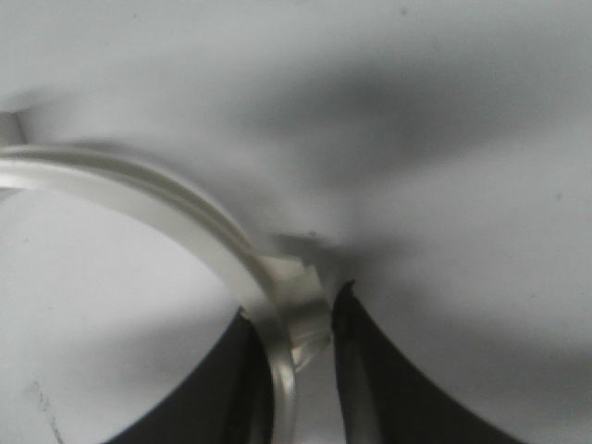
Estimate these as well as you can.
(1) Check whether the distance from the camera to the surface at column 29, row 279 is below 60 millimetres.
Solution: no
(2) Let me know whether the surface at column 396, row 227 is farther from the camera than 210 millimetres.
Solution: no
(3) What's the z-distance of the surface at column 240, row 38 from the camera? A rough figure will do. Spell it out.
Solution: one hundred nineteen millimetres
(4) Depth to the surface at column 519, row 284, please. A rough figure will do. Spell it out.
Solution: one hundred twenty-three millimetres
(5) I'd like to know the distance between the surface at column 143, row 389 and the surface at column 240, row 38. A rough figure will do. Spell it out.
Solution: one hundred three millimetres
